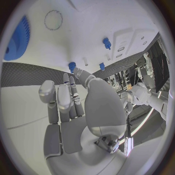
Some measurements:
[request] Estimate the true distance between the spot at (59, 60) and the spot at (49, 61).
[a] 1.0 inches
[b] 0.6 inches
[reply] [a]
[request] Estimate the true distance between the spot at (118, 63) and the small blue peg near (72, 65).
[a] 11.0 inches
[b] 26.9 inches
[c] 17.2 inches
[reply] [a]
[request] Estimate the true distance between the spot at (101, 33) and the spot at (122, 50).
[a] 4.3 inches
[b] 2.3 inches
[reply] [a]
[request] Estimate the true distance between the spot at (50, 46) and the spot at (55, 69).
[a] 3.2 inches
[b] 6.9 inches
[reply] [a]
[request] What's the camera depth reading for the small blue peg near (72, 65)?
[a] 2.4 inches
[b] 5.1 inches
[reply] [b]
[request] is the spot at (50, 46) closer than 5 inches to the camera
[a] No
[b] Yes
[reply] [b]
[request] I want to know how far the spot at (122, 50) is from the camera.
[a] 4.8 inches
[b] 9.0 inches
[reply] [a]
